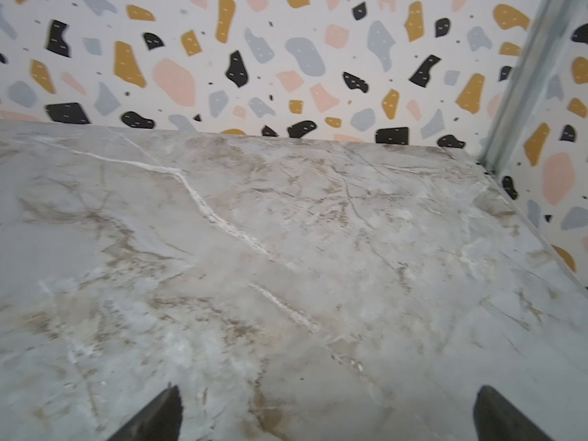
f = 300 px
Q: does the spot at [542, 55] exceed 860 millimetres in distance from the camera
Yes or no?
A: no
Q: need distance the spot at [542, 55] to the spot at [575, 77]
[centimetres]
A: 5.5
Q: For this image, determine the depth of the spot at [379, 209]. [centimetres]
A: 33.2
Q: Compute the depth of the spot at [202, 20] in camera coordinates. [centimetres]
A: 41.5
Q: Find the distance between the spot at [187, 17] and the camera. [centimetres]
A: 41.5
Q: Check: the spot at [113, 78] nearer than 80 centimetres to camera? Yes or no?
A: yes
